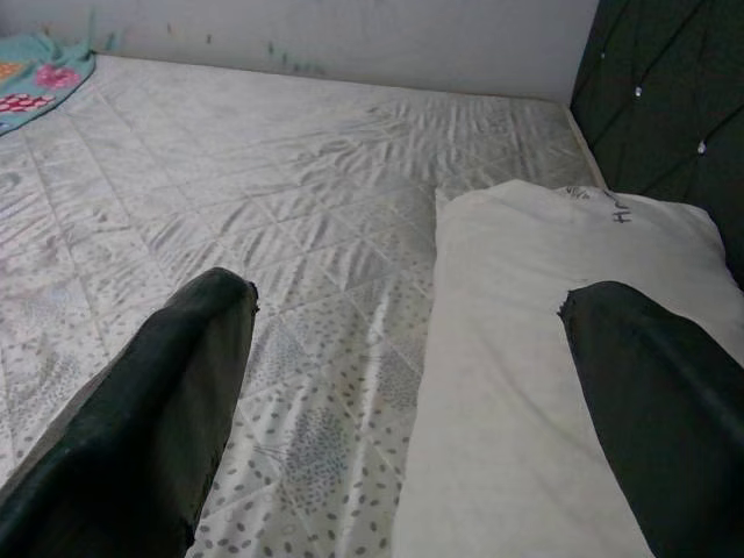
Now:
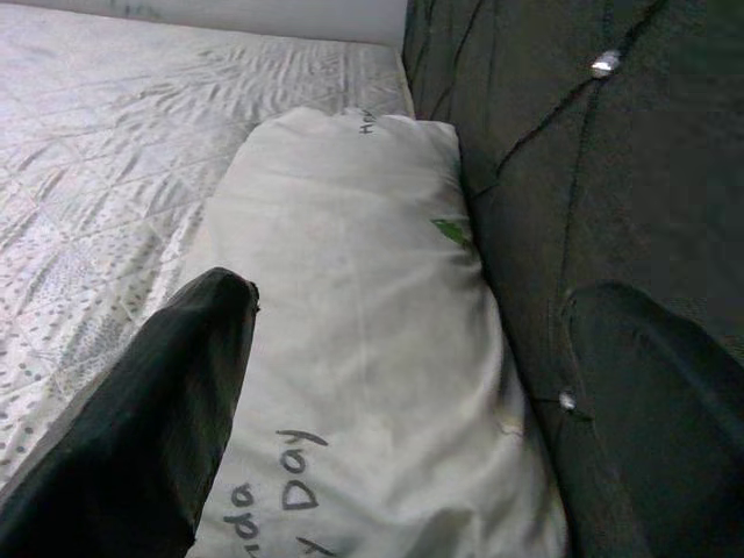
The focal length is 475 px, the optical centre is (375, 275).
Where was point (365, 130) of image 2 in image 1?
[620, 218]
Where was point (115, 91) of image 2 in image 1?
[296, 148]
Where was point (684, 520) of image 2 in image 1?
on the gripper
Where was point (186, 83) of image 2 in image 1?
[359, 140]
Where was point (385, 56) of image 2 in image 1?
[553, 113]
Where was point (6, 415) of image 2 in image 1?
[243, 527]
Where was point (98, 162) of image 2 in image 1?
[290, 224]
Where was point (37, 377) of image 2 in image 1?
[267, 480]
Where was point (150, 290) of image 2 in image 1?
[362, 378]
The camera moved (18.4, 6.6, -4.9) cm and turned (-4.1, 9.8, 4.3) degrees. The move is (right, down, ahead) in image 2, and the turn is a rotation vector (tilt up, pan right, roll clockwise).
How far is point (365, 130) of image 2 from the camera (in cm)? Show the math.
Match in image 1: (620, 218)
Lens distortion: small
Without the rotation = (620, 218) rotated by (4.1, -9.8, -4.3) degrees = (521, 174)
Disparity in x = 521 - 365 = 156 px
Pixels from centre = 521 - 375 = 146 px
Depth = (focal length * move right - pixels from centre * move ahead) / disparity = (475 * 18.4 - 146 * (-4.9)) / 156 = (8740 - (-715.4)) / 156 = 9455.4 / 156 = 60.6 cm
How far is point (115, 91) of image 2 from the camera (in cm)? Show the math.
Match in image 1: (296, 148)
Lens distortion: small
Without the rotation = (296, 148) rotated by (4.1, -9.8, -4.3) degrees = (195, 114)
Disparity in x = 195 - 115 = 80 px
Pixels from centre = 195 - 375 = -180 px
Depth = (focal length * move right - pixels from centre * move ahead) / disparity = (475 * 18.4 - (-180) * (-4.9)) / 80 = (8740 - 882) / 80 = 7858 / 80 = 98.2 cm
